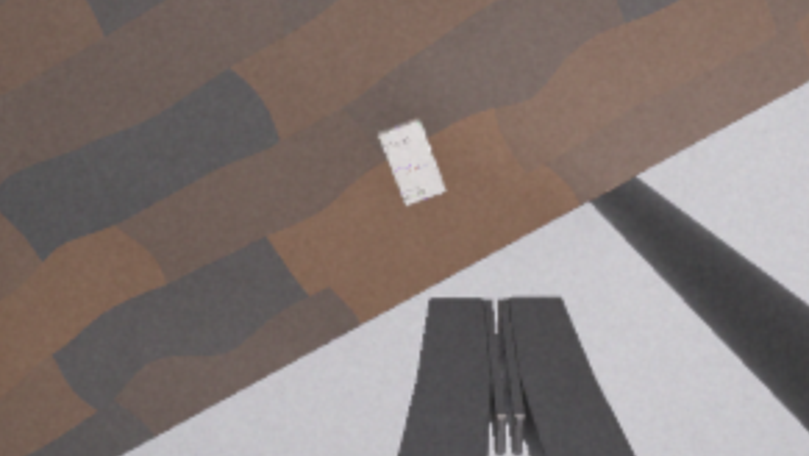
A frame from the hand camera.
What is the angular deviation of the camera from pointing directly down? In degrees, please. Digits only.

20

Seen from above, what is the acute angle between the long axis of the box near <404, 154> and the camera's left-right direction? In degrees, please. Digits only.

70

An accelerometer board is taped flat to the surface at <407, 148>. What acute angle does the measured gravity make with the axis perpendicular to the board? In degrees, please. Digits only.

0

